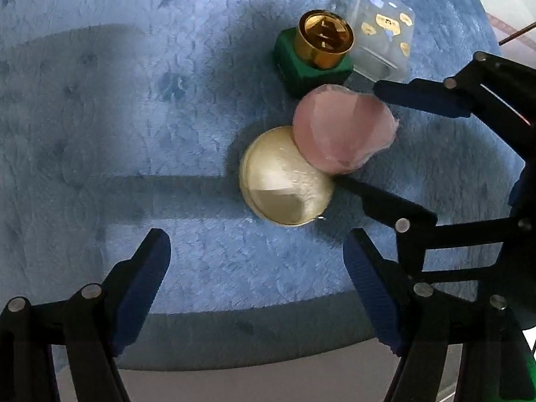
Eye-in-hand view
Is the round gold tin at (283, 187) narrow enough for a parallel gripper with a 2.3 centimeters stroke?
no

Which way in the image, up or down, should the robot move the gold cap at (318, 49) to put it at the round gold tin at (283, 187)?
down

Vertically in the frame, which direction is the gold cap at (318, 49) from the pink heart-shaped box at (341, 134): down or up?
up

